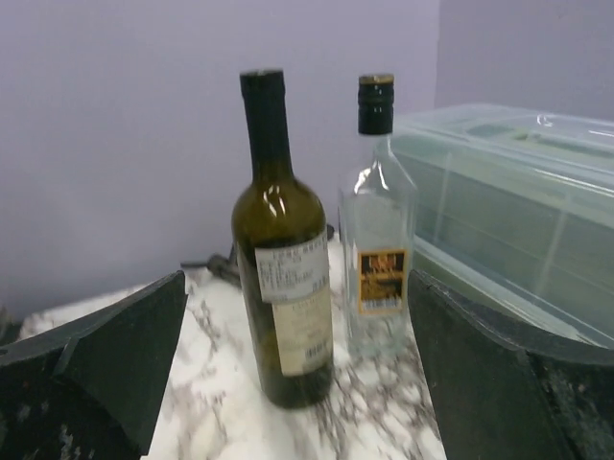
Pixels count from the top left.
### If a robot misplaced the wine bottle at (278, 215) onto the black cap at (376, 88)'s location, which direction in the image fixes it, right or left?
Left

### If the black cap at (376, 88) were turned to face the wine bottle at (278, 215), would it be facing to the left or right in the photo?
Left

### In pixel coordinates with the origin at the top-left and y increasing downward, which has the larger y value: the black cap at (376, 88) or the wine bottle at (278, 215)?
The wine bottle

